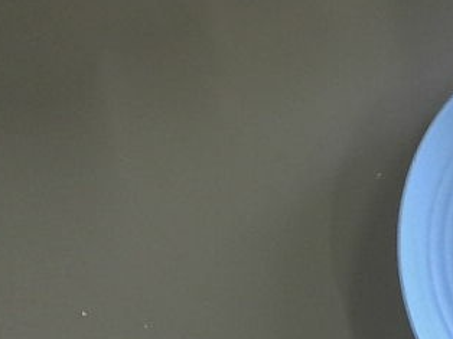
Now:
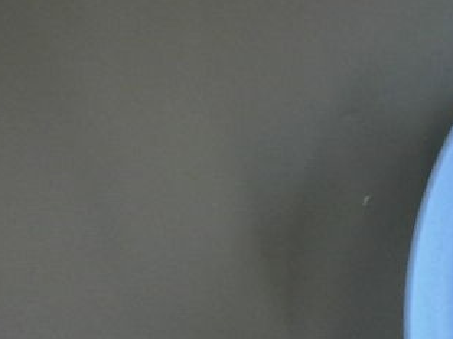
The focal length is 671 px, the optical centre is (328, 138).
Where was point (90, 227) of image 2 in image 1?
[216, 184]
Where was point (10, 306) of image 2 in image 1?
[170, 227]
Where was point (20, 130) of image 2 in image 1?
[179, 127]
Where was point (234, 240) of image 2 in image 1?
[299, 196]
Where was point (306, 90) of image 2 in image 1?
[344, 110]
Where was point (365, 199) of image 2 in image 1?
[378, 176]
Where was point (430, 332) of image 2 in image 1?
[413, 251]
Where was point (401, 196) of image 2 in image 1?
[400, 176]
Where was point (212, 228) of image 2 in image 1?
[287, 189]
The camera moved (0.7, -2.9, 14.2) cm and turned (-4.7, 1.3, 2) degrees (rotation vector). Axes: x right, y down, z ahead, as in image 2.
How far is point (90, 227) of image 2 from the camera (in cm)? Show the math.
In image 1: (216, 184)
Lens distortion: small
With the camera's turn undone = (216, 184) rotated by (4.7, -1.3, -2) degrees = (201, 133)
Disparity in x = 201 − 90 = 111 px
Pixels from centre = 201 − 328 = -127 px
Depth = (focal length × move right − pixels from centre × move ahead) ÷ disparity = (671 × 0.7 − (-127) × 14.2) ÷ 111 = (469.7 − (-1803.4)) ÷ 111 = 2273.1 ÷ 111 = 20.5 cm
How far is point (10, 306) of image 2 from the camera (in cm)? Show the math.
In image 1: (170, 227)
Lens distortion: small
With the camera's turn undone = (170, 227) rotated by (4.7, -1.3, -2) degrees = (157, 178)
Disparity in x = 157 − 10 = 147 px
Pixels from centre = 157 − 328 = -171 px
Depth = (focal length × move right − pixels from centre × move ahead) ÷ disparity = (671 × 0.7 − (-171) × 14.2) ÷ 147 = (469.7 − (-2428.2)) ÷ 147 = 2897.9 ÷ 147 = 19.7 cm
